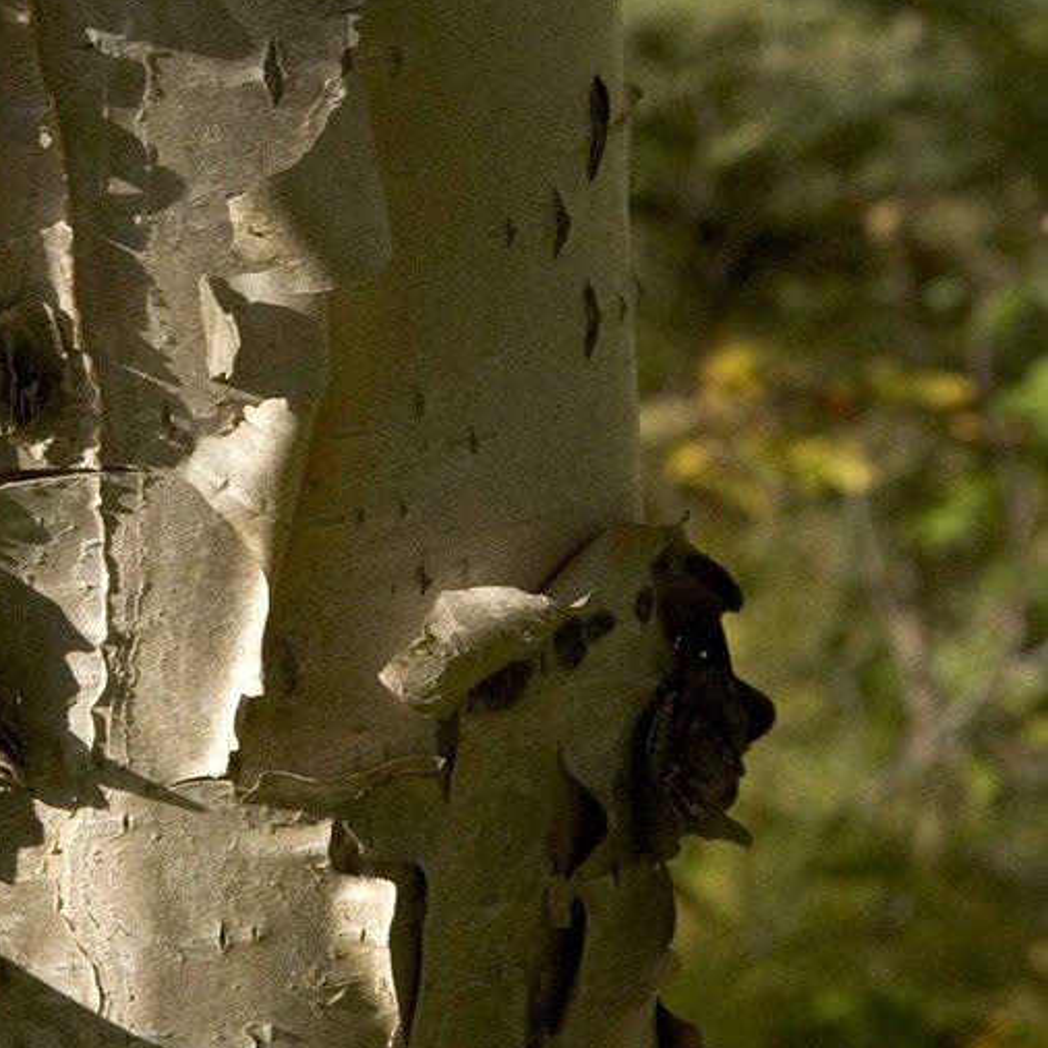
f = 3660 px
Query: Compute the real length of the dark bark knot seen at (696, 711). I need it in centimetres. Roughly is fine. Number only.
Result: 5
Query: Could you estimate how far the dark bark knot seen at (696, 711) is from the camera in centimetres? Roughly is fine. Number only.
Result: 64
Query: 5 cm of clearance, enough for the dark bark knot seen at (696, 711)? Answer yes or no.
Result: yes
